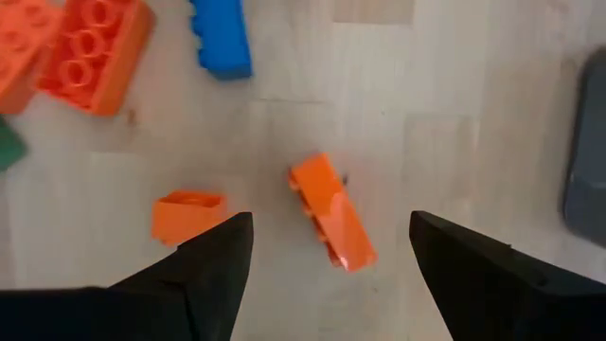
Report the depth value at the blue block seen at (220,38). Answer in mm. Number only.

143

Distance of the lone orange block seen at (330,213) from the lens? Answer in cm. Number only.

15.6

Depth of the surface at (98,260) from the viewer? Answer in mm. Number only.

186

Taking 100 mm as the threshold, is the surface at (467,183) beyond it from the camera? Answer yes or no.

yes

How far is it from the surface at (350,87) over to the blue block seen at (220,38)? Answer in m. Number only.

0.078

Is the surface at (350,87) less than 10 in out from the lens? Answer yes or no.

yes

